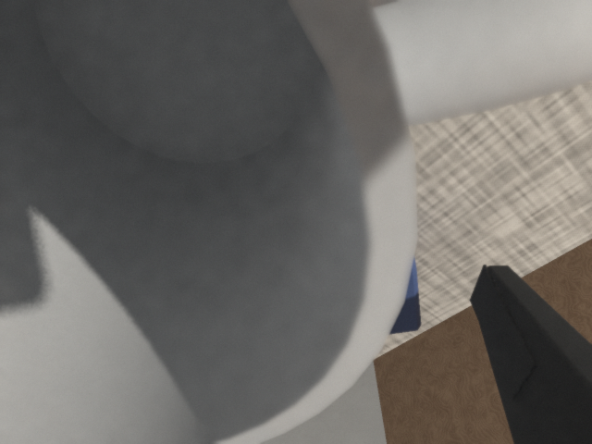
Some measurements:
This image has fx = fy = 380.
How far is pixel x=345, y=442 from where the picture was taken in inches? 75.4 in
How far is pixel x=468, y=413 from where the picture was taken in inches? 17.4 in
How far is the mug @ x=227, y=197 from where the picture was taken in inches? 3.6 in
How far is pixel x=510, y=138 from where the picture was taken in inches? 4.2 in
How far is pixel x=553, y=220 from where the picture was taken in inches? 4.9 in
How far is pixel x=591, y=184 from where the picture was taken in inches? 4.6 in
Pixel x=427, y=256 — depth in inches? 5.3 in
